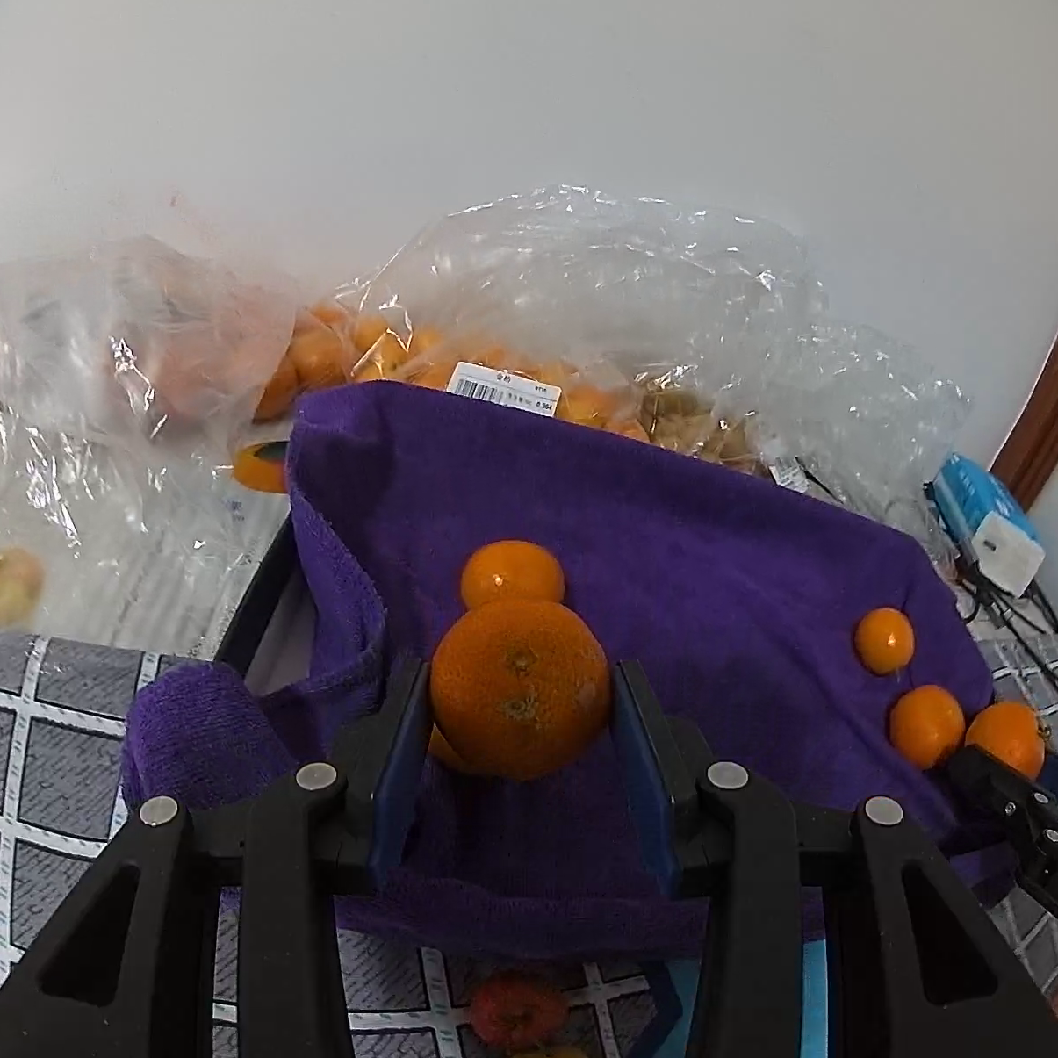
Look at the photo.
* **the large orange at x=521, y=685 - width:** 37 mm
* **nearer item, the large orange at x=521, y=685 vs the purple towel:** the large orange
